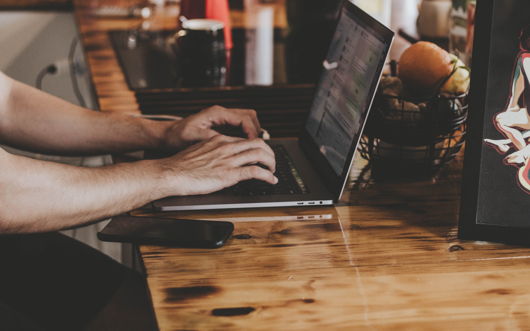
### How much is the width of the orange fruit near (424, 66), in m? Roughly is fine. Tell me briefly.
The orange fruit near (424, 66) is approximately 0.08m in width.

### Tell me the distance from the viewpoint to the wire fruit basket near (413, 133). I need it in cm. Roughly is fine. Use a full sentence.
Seen from the camera, the wire fruit basket near (413, 133) lies at a depth of 97cm.

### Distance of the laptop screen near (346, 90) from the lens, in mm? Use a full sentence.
Measured from the camera, the laptop screen near (346, 90) is 972mm away.

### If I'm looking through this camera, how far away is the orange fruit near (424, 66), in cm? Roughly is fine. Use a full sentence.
The distance from the camera to the orange fruit near (424, 66) is 97cm.

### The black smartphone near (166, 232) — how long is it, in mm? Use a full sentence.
The true length of the black smartphone near (166, 232), not its pixel size, is 164mm.

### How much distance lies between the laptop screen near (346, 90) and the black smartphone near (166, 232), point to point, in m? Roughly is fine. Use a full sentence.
A straight line from the laptop screen near (346, 90) to the black smartphone near (166, 232) would be 0.32m long.

